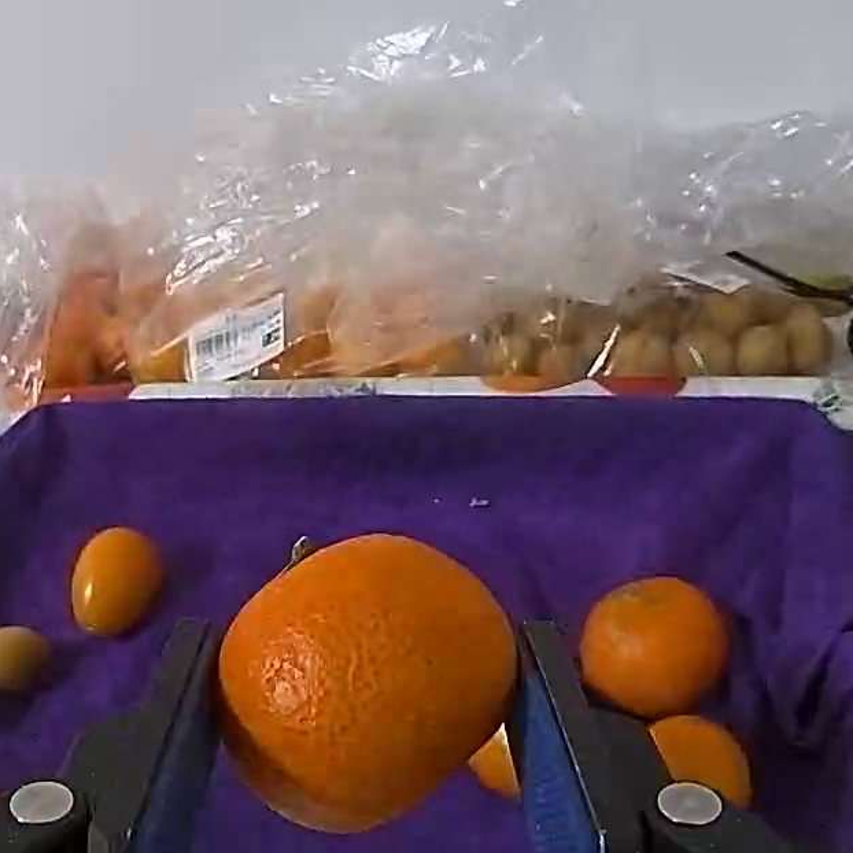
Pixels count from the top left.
(1) To touch the large round orange at pixel 366,682 and then the small oranges at pixel 654,643, should the gripper travel to the right or left?
Solution: Right
(2) Would the small oranges at pixel 654,643 need a longer hook than the large round orange at pixel 366,682 to pull it in to the camera?
Solution: Yes
(3) Would moving the gripper rightward in the image take it from the small oranges at pixel 654,643 toward the large round orange at pixel 366,682?
Solution: No
